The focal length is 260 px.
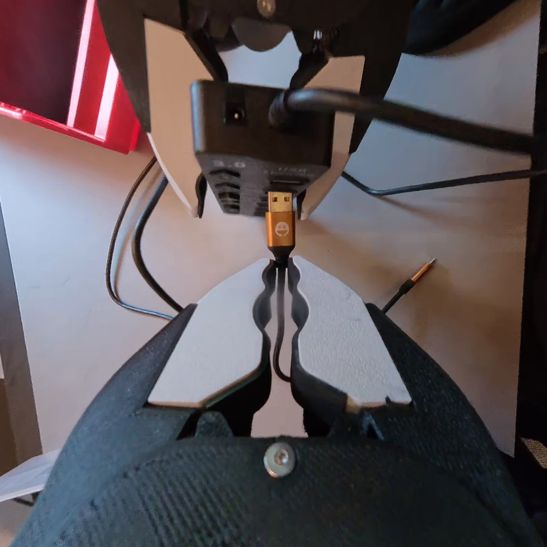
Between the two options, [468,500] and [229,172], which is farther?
[229,172]

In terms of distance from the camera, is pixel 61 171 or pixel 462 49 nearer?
pixel 462 49

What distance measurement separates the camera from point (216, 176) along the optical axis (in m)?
0.107

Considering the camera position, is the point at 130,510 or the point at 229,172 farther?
the point at 229,172

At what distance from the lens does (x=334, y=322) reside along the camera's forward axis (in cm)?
8.7

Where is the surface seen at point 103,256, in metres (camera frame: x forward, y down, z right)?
(0.314, -0.019, -0.197)

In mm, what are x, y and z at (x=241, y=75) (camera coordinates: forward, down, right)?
(254, -186, -29)

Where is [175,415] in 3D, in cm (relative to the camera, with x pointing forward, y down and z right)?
(6.1, 3.3, -2.2)

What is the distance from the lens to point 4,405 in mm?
380

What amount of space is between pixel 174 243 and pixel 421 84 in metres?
0.271

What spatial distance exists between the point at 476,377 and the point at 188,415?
10.66 inches

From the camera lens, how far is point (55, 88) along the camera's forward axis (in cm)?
28.0

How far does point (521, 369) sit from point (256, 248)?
286 mm

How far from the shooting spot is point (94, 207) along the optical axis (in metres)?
0.310

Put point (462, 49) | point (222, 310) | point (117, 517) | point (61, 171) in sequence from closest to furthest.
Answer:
point (117, 517)
point (222, 310)
point (462, 49)
point (61, 171)

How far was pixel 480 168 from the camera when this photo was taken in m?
0.214

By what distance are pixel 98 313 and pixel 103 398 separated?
0.311 metres

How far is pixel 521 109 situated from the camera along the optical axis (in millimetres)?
203

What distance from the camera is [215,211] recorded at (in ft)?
0.903

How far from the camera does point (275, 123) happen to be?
3.18 inches

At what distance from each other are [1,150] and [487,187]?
52.4 cm

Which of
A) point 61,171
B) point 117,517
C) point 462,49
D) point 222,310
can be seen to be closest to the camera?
point 117,517

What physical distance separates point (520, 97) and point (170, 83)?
26.0cm
